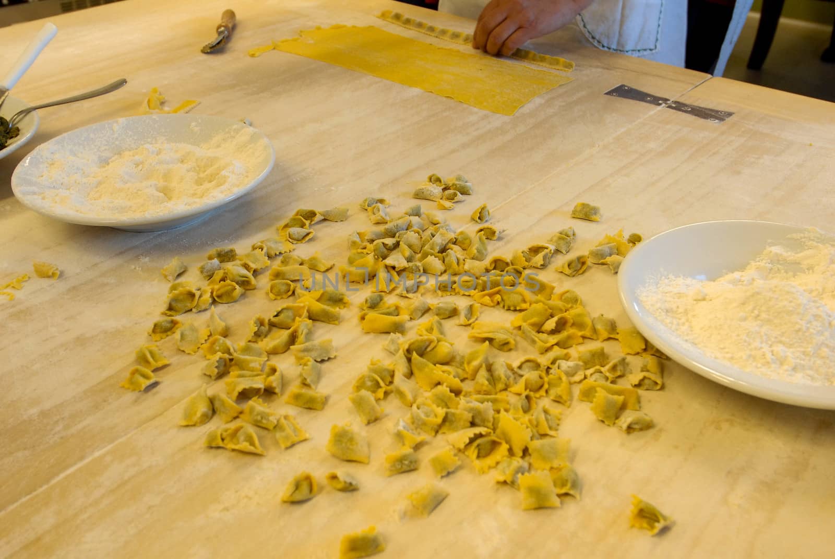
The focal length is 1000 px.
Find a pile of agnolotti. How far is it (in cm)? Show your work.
Pixel: (418, 354)
Endpoints: (151, 329), (660, 363)
Size in the image = √((660 - 151)² + (363 - 329)²) = 510 px
Physical size ≈ 36.4 cm
Depth = focal length × physical size / size in the image = 1000 × 36.4 / 510 = 71.4 cm
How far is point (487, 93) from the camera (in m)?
1.101
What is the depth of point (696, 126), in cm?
101.3
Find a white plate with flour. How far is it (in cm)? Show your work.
Pixel: (144, 169)
Endpoints: (12, 187), (275, 154)
Size in the image = √((275 - 12)² + (187 - 154)²) = 265 px
Physical size ≈ 23.2 cm
Depth = focal length × physical size / size in the image = 1000 × 23.2 / 265 = 87.5 cm
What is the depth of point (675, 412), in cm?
67.3
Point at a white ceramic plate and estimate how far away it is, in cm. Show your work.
Pixel: (132, 140)
Endpoints: (12, 179), (272, 150)
Size in the image = √((272 - 12)² + (179 - 150)²) = 262 px
Physical size ≈ 23.8 cm
Depth = focal length × physical size / size in the image = 1000 × 23.8 / 262 = 90.8 cm
